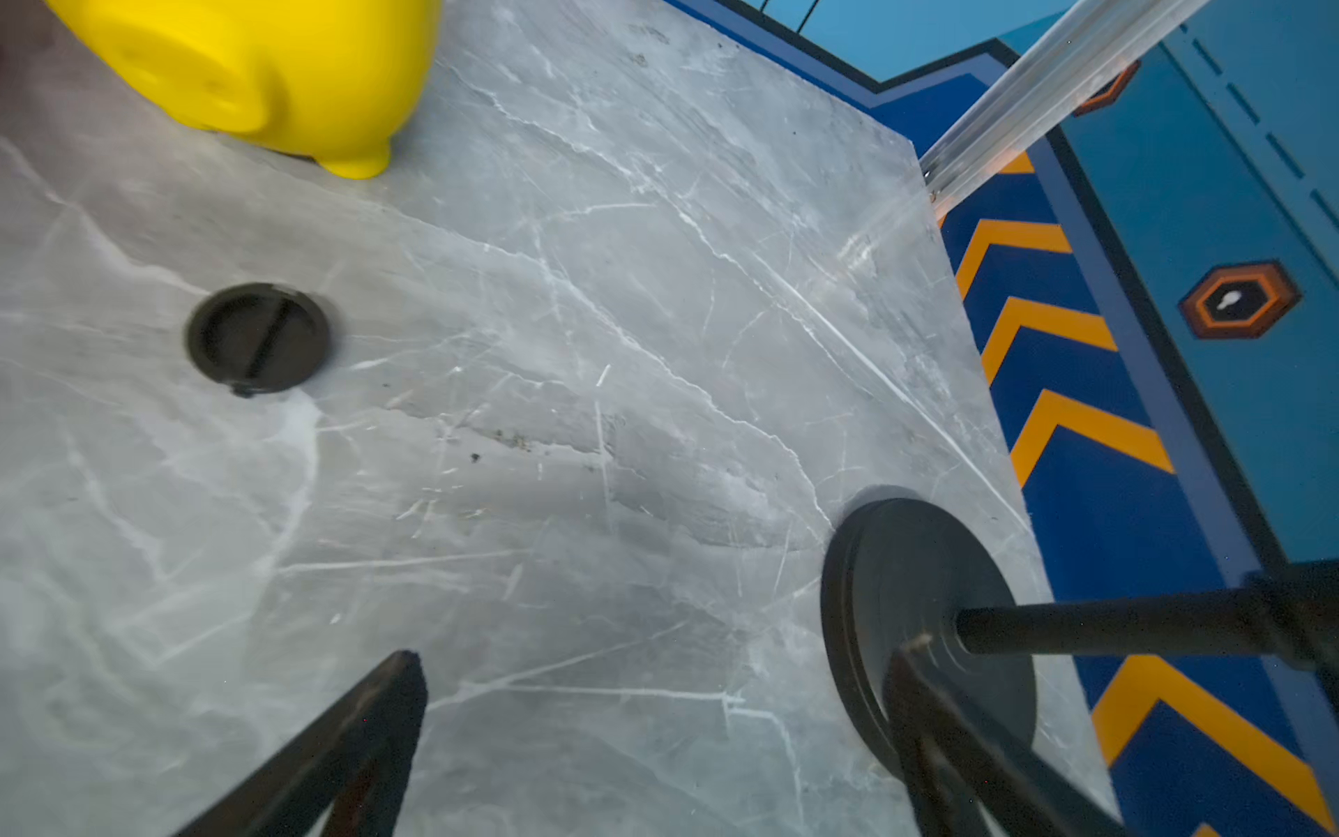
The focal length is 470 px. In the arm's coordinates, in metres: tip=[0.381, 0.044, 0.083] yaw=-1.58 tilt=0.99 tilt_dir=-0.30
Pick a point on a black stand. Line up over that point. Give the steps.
Black stand: pixel (906, 602)
Where the gripper would land: (570, 671)
Error right in the image ≈ 0.143 m
Error up in the image ≈ 0.025 m
Image right, in the arm's axes = (cos(yaw), sin(yaw)) = (cos(-1.58), sin(-1.58)) = (-0.009, -1.000)
Image up, in the arm's axes = (-sin(yaw), cos(yaw)) = (1.000, -0.009)
Move = error right × image right + error up × image up = 0.143 × (-0.009, -1.000) + 0.025 × (1.000, -0.009) = (0.024, -0.143) m
New position = tip + move = (0.381, 0.044) + (0.024, -0.143) = (0.405, -0.099) m
Distance to move = √(0.024² + (-0.143)²) = 0.145 m
Lined up before the move (within 0.02 m)? 0.145 ≥ 0.02, so no
